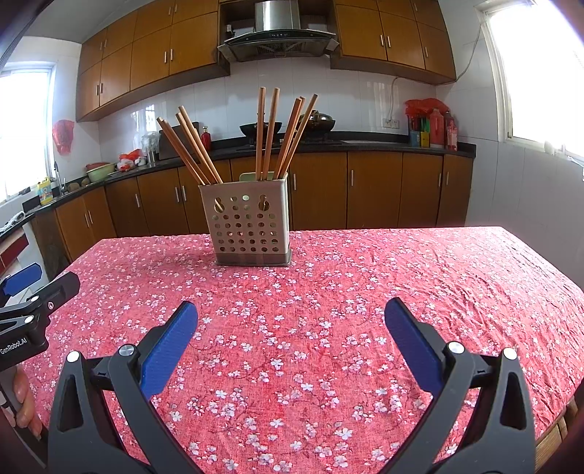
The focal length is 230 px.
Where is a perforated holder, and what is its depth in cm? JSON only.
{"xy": [246, 213], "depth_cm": 32.4}
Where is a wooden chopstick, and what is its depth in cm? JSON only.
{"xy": [258, 155], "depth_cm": 27.4}
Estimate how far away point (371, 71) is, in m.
1.507
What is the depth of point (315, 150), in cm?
132.0
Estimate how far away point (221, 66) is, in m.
1.280
